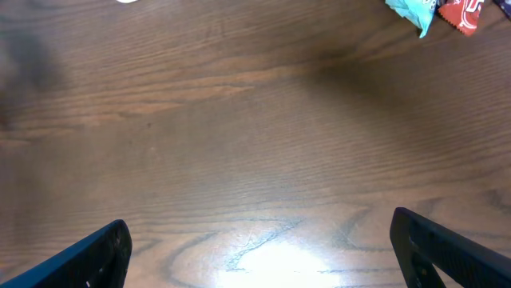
Input: Left or right of the gripper: the red-orange packet near x=460, y=11? Reply in plain English.
Output: The red-orange packet near x=460, y=11 lies to the gripper's right.
Input: How far back from the lens is the red-orange packet near x=460, y=11? Reply in plain English.
Output: The red-orange packet near x=460, y=11 sits 28.1 cm from the camera.
